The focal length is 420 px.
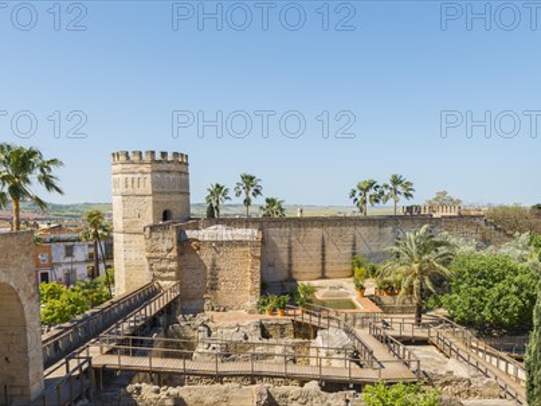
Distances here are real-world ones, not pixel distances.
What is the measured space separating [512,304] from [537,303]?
23.2 ft

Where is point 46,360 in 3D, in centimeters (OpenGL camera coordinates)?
(-755, -535, -1499)

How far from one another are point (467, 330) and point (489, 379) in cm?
619

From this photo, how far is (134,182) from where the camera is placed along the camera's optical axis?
29.2 m

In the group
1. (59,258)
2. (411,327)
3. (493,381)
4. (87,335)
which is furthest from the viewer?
(59,258)

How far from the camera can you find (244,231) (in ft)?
94.2

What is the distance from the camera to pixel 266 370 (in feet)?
48.3

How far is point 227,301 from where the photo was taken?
2699 centimetres

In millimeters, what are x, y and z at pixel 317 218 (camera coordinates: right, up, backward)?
(3834, -1259, -33990)

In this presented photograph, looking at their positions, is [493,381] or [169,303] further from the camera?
[169,303]

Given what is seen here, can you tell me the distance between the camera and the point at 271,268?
33120 mm

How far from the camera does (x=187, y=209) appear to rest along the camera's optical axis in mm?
32067

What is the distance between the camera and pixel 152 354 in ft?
60.7

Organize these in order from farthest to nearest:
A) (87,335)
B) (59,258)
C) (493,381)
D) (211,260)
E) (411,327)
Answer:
1. (59,258)
2. (211,260)
3. (411,327)
4. (87,335)
5. (493,381)

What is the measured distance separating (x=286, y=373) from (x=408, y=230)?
23228mm

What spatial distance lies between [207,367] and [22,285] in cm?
643

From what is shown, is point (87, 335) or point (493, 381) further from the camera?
point (87, 335)

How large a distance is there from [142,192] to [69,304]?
8.31 m

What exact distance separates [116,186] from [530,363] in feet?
84.9

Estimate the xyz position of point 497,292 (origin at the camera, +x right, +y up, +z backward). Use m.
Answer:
(11.21, -4.42, -20.11)

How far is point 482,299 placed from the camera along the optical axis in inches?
802

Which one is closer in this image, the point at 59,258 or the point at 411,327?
the point at 411,327

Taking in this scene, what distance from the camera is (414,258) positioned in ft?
73.5
